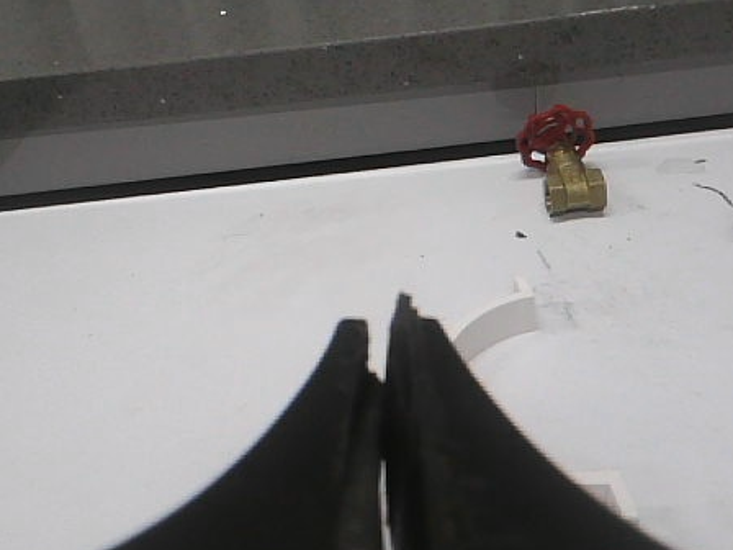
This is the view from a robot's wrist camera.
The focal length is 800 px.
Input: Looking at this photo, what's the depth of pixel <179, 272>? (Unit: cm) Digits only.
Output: 48.7
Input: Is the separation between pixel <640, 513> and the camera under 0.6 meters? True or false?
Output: True.
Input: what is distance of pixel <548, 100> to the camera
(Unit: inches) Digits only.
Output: 21.7
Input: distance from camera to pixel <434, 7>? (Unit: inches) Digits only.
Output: 22.5
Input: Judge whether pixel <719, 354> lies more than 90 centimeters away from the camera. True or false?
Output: False.
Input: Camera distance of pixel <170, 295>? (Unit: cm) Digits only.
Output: 46.6
